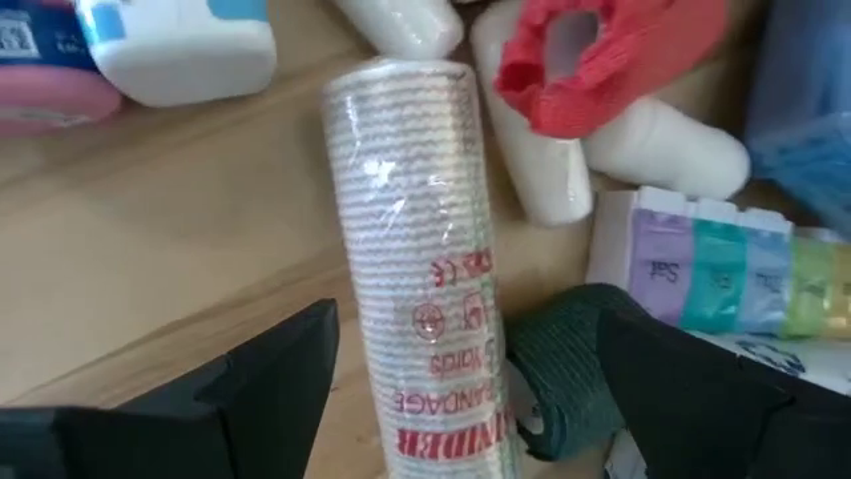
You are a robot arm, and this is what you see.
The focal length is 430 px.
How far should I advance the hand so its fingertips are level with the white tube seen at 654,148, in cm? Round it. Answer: 7cm.
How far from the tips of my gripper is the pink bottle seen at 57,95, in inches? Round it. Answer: 4in.
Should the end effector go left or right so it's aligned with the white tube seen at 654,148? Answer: Right.
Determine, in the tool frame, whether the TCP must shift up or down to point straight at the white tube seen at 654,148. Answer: Up.
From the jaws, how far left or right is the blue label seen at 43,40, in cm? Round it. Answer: Left by 9cm.
